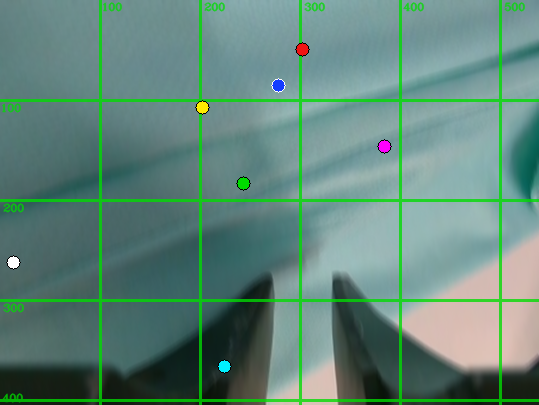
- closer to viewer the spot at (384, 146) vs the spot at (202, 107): The spot at (202, 107).
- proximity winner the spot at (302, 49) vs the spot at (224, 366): The spot at (224, 366).
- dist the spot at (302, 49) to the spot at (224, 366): 0.074 m.
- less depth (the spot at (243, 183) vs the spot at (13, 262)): The spot at (13, 262).
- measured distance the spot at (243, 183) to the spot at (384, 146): 0.048 m.
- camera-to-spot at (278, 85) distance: 0.113 m.
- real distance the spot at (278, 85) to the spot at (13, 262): 0.069 m.
